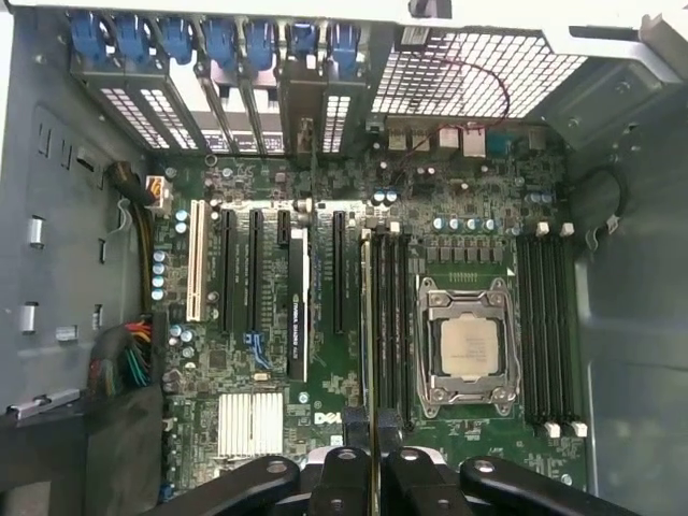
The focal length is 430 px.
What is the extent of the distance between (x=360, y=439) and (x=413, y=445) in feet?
0.625

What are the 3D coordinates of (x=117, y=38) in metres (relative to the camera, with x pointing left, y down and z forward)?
(0.105, -0.105, 0.196)

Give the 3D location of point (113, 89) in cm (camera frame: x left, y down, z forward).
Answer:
(12.2, -9.3, 22.5)

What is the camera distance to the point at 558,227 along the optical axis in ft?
1.062

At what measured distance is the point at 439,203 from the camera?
0.332 metres

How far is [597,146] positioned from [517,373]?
169 millimetres

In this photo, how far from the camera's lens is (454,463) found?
0.308 m

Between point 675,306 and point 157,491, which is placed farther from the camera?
point 157,491

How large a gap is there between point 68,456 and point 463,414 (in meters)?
0.249

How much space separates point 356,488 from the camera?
0.099m

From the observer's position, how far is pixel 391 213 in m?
0.328

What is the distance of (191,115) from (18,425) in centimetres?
18.4

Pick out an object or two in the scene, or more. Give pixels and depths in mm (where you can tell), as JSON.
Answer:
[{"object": "green board", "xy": [425, 198], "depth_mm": 331}, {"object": "ram", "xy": [371, 344]}, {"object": "socket", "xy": [470, 346], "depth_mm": 313}, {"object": "dark card", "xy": [298, 312], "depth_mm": 244}, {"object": "finned silver heat sink", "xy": [249, 423], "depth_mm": 292}]

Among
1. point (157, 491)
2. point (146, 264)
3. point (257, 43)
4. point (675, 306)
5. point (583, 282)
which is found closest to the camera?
point (257, 43)

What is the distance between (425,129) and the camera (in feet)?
1.032

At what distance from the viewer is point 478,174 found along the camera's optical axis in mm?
337

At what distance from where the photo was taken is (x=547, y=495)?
0.327 ft

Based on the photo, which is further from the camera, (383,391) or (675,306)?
(383,391)
